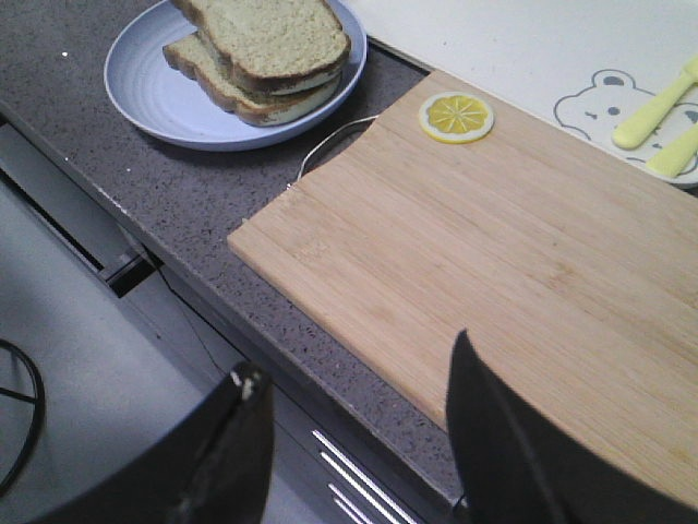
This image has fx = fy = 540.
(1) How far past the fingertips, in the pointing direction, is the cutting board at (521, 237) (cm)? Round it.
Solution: 24 cm.
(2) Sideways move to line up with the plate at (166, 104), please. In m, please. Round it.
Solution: 0.16 m to the left.
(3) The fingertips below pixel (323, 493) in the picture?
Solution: No.
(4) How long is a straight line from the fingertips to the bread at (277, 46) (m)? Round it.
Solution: 0.37 m.
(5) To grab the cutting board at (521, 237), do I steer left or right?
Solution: Right.
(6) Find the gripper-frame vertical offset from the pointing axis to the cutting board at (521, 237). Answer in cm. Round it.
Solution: 5 cm down.
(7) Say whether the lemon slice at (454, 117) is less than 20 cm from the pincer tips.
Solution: No.
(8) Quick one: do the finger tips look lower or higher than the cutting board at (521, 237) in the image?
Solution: Lower.
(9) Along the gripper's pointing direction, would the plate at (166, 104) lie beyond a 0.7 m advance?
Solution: No.
